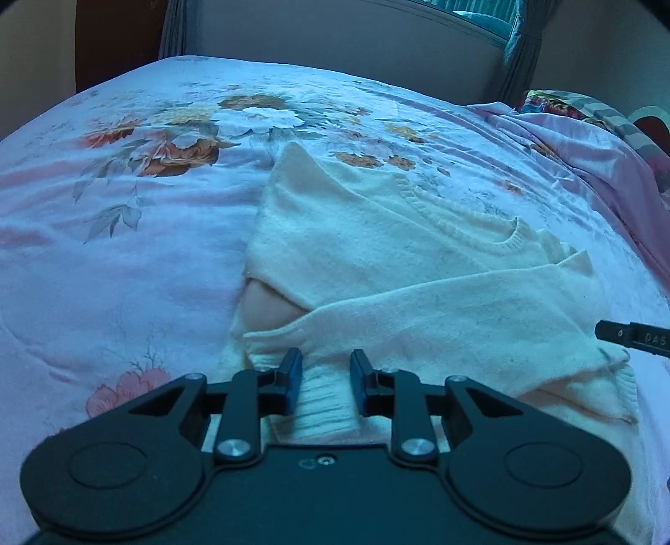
Between the sweater at (x=398, y=260) and the point at (x=416, y=55), the greater distance from the camera belongs to the point at (x=416, y=55).
Given the bed at (x=104, y=273) and the point at (x=524, y=318), the farther one from the lens is the point at (x=524, y=318).
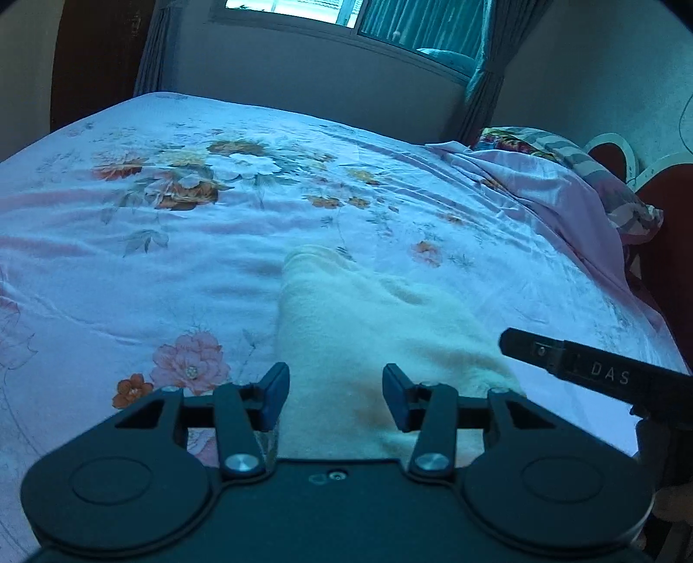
Between the point at (x=301, y=36) and the point at (x=266, y=325), the greater distance from the camera belongs to the point at (x=301, y=36).
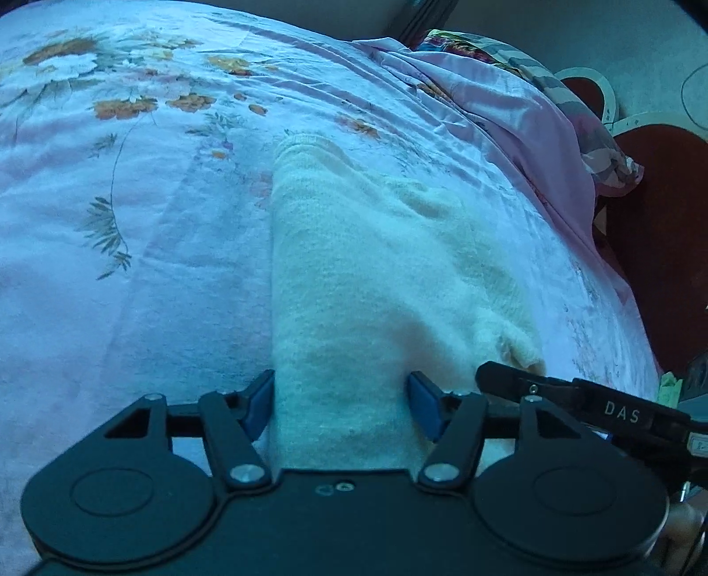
Between the bunched lilac cover at (x=508, y=115) and the bed at (x=132, y=231), the greater distance from the camera belongs to the bunched lilac cover.
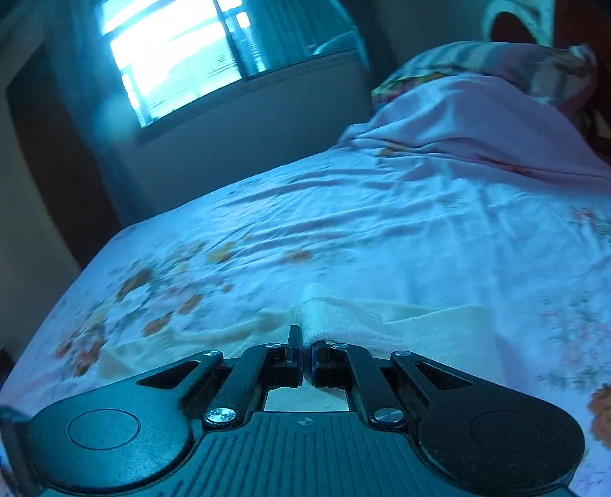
Between the point at (x=425, y=42) and the sweater at (x=431, y=333), the greater distance from the camera belongs to the point at (x=425, y=42).
